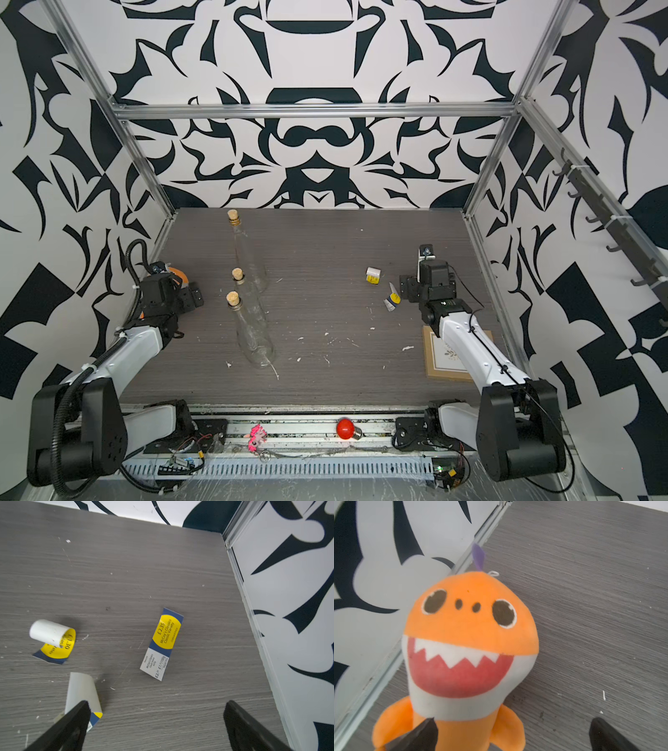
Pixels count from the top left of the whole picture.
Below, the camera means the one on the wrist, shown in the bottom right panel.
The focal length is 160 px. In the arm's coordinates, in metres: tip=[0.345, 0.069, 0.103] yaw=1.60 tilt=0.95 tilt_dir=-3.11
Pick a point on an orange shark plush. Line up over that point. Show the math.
Orange shark plush: at (469, 639)
Going straight down, the gripper lands at: (511, 727)
Offset right in the picture ≈ -0.027 m
Offset up in the picture ≈ 0.051 m
Picture right, in the arm's axes = (cos(yaw), sin(yaw)) = (cos(1.60), sin(1.60)) = (-0.029, 1.000)
Picture up, in the arm's axes = (-sin(yaw), cos(yaw)) = (-1.000, -0.029)
Move = offset right × picture right + offset up × picture up = -0.027 × (-0.029, 1.000) + 0.051 × (-1.000, -0.029) = (-0.050, -0.028) m
Target = tip + move = (0.345, 0.069) + (-0.050, -0.028) = (0.295, 0.041) m
Distance to move = √((-0.050)² + (-0.028)²) = 0.057 m
Already lined up (within 0.02 m)? 0.057 ≥ 0.02, so no
